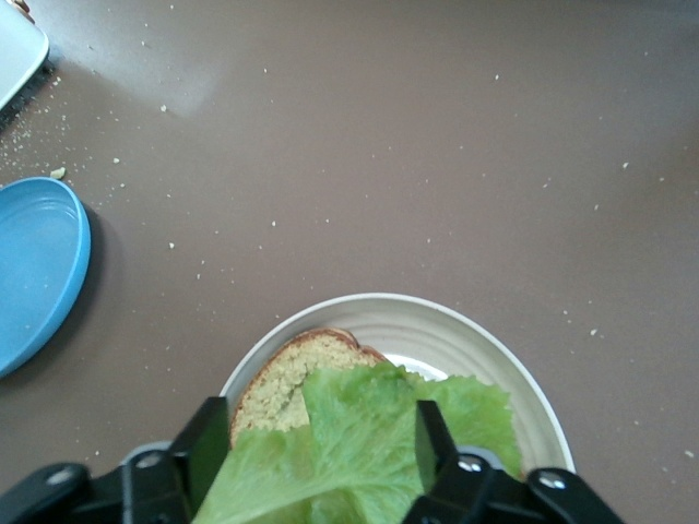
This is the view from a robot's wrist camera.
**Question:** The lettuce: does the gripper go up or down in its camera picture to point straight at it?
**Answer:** Down

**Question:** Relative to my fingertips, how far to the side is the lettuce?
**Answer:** 7 mm right

